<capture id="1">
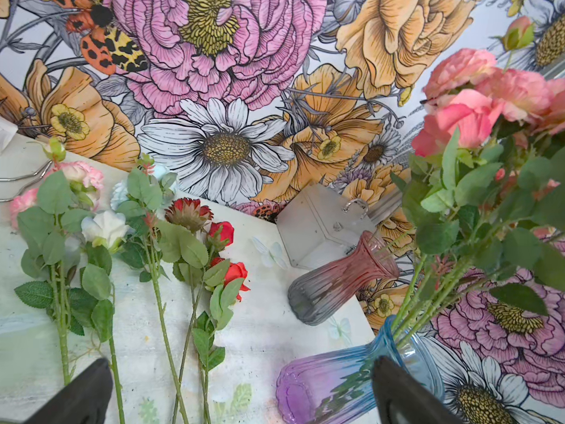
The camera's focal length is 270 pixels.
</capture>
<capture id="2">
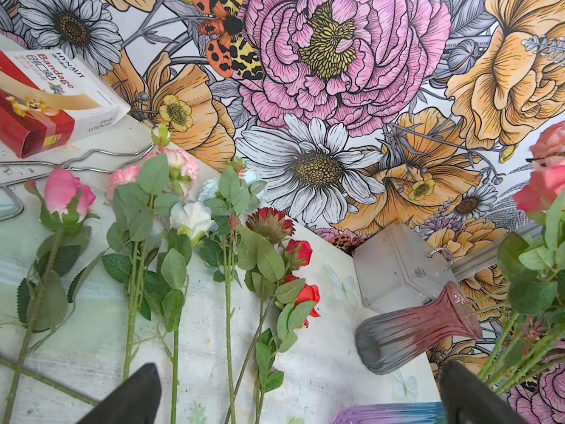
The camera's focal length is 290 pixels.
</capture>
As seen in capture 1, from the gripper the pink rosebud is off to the left.
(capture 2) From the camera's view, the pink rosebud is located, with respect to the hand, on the left.
